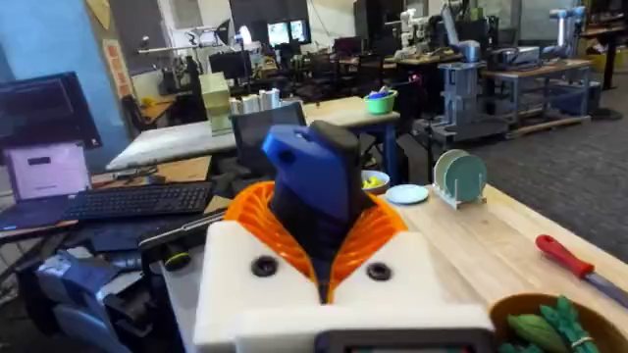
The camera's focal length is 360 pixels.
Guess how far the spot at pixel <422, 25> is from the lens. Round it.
About 16 feet
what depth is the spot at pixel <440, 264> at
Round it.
About 2 feet
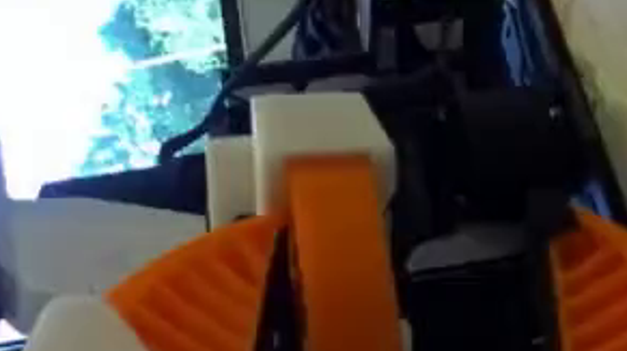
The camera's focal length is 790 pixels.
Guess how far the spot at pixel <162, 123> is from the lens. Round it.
About 11 feet
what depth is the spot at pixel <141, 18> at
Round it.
About 12 feet
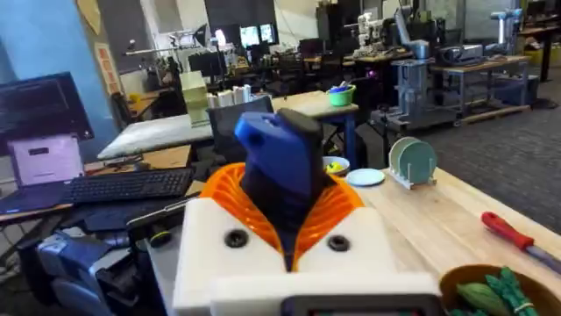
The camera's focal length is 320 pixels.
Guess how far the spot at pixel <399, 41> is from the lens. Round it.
About 14 feet
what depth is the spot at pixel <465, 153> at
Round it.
About 11 feet
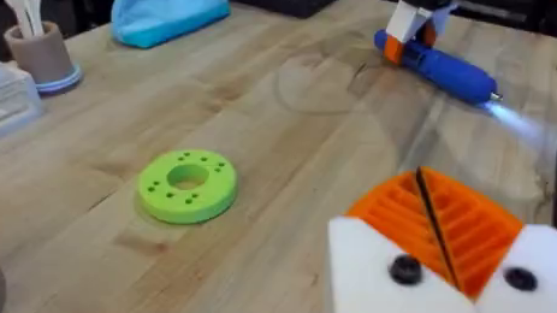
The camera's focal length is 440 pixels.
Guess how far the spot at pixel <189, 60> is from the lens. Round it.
About 2 feet
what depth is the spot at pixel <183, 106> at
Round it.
About 2 feet
